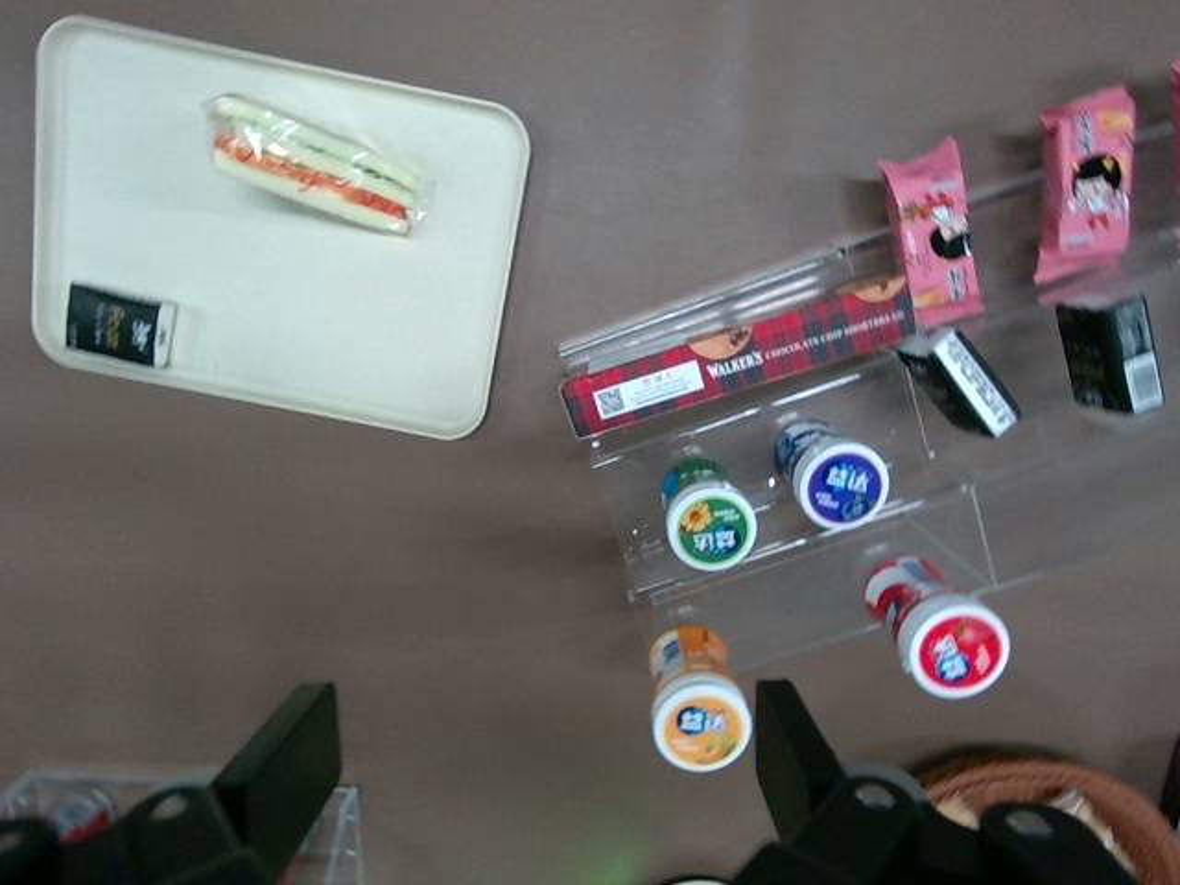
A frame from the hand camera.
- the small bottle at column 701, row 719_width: 4.9 centimetres
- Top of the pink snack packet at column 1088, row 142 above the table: 6.8 centimetres
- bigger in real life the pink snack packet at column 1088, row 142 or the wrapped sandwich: The wrapped sandwich
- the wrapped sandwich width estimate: 6.1 centimetres
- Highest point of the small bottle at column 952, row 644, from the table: 23.0 centimetres
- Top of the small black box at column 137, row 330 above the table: 2.3 centimetres
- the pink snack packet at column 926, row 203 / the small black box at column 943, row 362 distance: 12.9 centimetres
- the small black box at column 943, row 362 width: 4.2 centimetres
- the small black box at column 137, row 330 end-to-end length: 8.0 centimetres
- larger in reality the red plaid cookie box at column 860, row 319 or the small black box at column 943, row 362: The red plaid cookie box
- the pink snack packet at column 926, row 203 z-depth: 49.1 centimetres
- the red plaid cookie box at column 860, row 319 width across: 4.1 centimetres
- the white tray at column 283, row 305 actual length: 38.4 centimetres
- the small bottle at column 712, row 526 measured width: 5.1 centimetres
